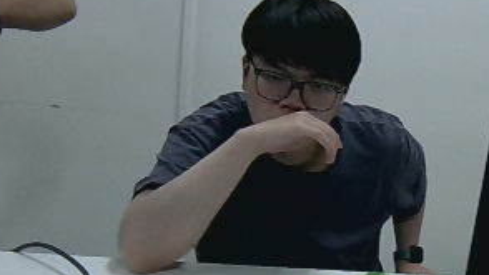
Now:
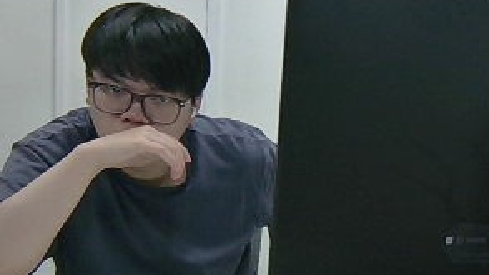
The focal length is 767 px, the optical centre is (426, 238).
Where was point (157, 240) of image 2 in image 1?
[299, 225]
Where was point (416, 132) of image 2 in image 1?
out of view
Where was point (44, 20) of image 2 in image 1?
[173, 2]
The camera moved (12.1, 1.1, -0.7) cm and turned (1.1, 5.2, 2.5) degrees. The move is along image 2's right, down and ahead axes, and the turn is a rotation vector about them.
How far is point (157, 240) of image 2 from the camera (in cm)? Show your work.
Match in image 1: (299, 225)
Lens distortion: small
Corrected for the turn = (299, 225) rotated by (-1.1, -5.2, -2.5) degrees = (226, 247)
Disparity in x = 226 - 157 = 69 px
Pixels from centre = 226 - 426 = -200 px
Depth = (focal length × move right - pixels from centre × move ahead) / disparity = (767 × 12.1 - (-200) × (-0.7)) / 69 = (9280.7 - 140) / 69 = 9140.7 / 69 = 132.5 cm
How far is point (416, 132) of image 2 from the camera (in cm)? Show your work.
Match in image 1: out of view, so can't triangulate
Depth by eye ≈ 72.4 cm
